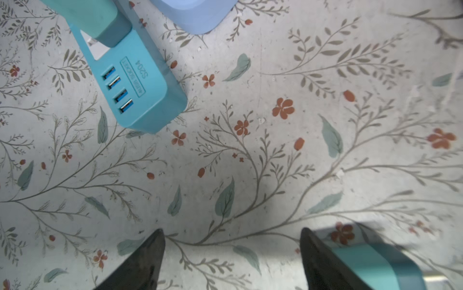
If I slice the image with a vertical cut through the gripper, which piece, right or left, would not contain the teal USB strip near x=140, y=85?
right
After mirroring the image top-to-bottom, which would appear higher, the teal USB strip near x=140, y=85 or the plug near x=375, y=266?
the plug
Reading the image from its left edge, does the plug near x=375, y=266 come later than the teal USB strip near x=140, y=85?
yes
